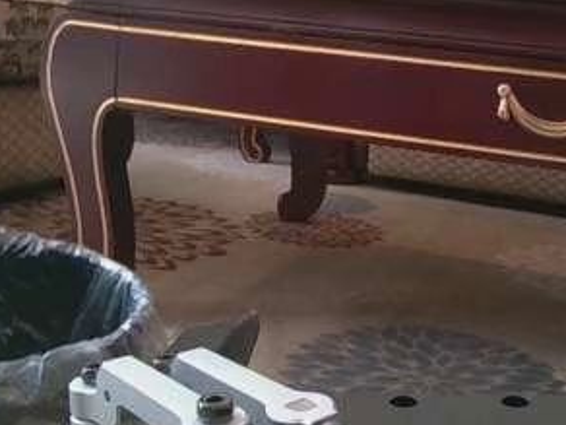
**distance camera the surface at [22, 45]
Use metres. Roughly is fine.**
The depth is 1.50 metres.

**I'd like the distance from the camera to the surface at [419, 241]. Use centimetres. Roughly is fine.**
It's 162 centimetres away.

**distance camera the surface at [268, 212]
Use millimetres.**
The depth is 1783 millimetres.

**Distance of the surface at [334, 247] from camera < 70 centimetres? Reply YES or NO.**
NO.

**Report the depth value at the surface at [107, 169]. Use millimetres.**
Depth: 1068 millimetres.

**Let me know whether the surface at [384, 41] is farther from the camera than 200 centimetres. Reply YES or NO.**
NO.

